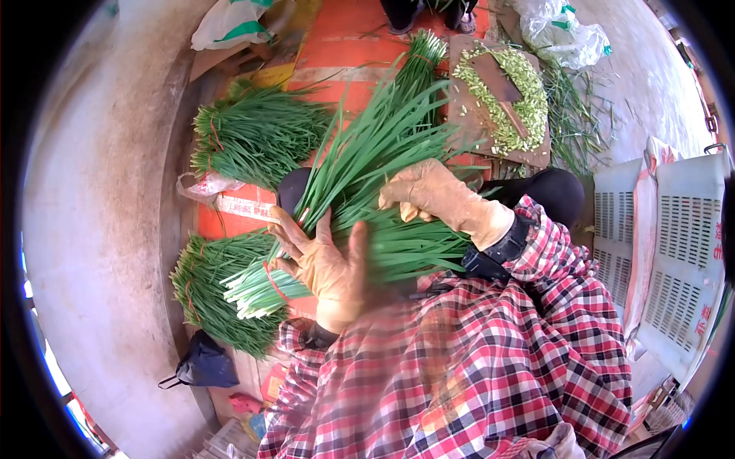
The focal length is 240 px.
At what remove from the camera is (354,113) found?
0.682 meters

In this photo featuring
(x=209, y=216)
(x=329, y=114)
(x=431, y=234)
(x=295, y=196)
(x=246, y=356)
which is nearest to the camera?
(x=431, y=234)

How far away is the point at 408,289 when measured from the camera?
342 millimetres

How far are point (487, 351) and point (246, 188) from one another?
90.3cm

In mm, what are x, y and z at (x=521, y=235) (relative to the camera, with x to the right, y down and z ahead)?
(166, 7, 249)

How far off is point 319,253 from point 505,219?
0.234 meters

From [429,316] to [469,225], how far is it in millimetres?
113

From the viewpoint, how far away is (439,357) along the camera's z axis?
0.662 feet

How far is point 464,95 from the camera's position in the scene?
0.558m

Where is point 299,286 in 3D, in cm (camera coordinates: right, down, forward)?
(-12.9, 8.9, 34.1)

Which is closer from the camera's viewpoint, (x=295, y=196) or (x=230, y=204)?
(x=295, y=196)

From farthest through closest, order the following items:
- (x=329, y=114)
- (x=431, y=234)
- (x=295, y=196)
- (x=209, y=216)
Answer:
(x=209, y=216) → (x=329, y=114) → (x=295, y=196) → (x=431, y=234)

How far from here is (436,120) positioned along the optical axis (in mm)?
688

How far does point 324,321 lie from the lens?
0.291 metres

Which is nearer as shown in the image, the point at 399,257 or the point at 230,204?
the point at 399,257

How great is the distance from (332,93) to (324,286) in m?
0.693

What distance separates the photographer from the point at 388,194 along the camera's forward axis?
11.36 inches

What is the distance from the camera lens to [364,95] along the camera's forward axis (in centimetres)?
71.0

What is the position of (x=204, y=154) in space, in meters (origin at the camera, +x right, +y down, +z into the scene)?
(-0.707, -0.298, 0.701)

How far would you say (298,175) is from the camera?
0.362m

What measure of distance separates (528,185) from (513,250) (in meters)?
0.217

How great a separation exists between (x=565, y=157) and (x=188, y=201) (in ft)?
5.332
